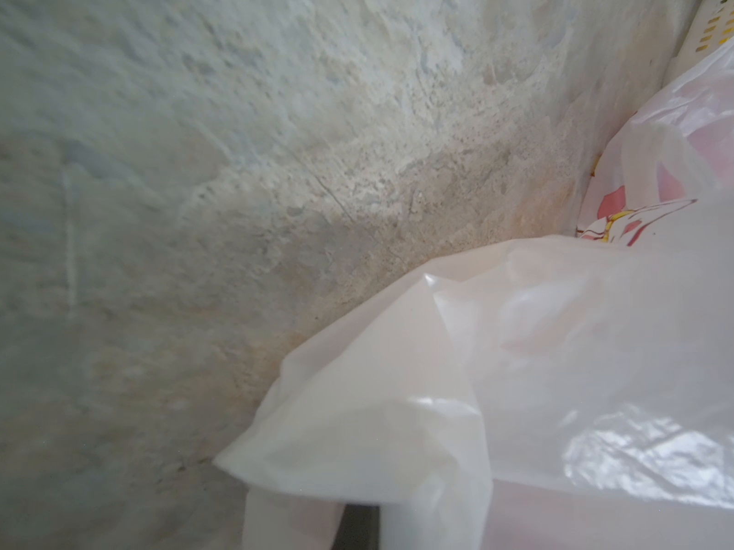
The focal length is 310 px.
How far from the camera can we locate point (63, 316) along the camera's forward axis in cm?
5.5

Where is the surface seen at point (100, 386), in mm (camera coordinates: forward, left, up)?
(60, 50, -20)

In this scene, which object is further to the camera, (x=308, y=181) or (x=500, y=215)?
(x=500, y=215)

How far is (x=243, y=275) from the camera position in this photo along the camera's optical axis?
0.239 ft

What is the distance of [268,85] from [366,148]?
0.028 m

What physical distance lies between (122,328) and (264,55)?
5.7 cm

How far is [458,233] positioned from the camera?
4.92 inches

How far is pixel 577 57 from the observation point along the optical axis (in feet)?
0.509

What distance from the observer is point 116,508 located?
0.220 feet

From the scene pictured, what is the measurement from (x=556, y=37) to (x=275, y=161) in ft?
0.479

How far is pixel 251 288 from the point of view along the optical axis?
0.075 metres

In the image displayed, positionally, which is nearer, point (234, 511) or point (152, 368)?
point (152, 368)

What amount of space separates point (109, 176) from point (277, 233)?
31mm

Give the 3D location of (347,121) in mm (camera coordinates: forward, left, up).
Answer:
(80, 5, 37)

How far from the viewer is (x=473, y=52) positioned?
10.4 centimetres

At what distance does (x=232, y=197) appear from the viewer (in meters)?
0.067

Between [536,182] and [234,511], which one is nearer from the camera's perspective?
[234,511]

